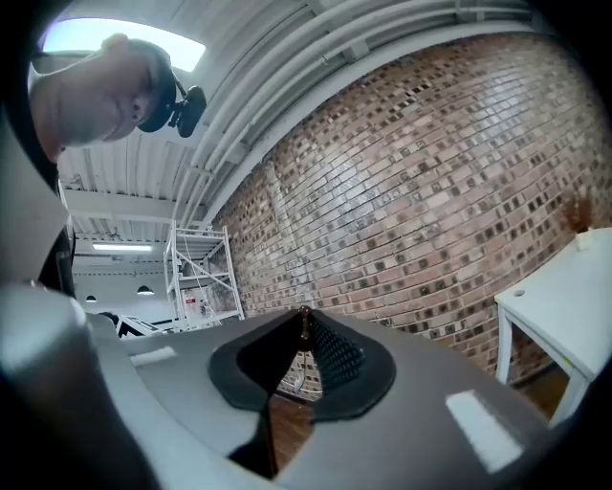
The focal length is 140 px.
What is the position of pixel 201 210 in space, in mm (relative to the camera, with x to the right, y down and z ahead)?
(-2027, -596, 2399)

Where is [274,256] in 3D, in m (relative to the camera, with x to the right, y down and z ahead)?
(-0.252, 0.119, 1.131)

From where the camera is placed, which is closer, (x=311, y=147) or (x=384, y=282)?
(x=384, y=282)

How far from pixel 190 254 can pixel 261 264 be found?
124.5cm

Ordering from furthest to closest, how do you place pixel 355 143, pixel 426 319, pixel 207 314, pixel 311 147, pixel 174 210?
pixel 174 210 → pixel 207 314 → pixel 311 147 → pixel 355 143 → pixel 426 319

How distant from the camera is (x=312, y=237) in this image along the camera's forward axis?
3.055ft

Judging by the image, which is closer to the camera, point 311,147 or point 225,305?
point 311,147

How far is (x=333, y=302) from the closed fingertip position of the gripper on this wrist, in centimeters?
81.1

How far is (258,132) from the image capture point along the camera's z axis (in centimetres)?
150.6

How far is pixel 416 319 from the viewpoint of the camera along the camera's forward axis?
1.846 feet

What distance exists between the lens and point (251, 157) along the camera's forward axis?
4.626 feet

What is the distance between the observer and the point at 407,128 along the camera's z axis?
585mm

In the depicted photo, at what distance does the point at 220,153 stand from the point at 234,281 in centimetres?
138.2

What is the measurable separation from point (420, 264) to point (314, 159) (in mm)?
914

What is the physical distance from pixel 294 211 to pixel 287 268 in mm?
423

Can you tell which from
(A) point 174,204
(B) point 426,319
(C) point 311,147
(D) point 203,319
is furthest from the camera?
(A) point 174,204

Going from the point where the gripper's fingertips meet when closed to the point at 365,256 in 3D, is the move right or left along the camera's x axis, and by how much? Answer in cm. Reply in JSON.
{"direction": "right", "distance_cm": 32.1}

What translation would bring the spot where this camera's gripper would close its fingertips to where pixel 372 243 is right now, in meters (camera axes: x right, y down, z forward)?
(0.351, -0.040, 0.609)

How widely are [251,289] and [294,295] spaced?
55.8 centimetres

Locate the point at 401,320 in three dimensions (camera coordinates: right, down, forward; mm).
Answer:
(480, 402, 605)

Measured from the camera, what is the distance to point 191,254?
5.471 ft

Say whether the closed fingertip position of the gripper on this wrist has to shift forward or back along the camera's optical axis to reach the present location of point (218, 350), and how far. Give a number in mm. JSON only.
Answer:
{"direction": "back", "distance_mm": 63}

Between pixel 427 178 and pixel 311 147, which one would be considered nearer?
pixel 427 178

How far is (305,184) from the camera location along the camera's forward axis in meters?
0.975

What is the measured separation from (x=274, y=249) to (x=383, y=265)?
2.595 ft

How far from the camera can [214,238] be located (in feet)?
4.890

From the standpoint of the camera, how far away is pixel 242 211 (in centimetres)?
144.7
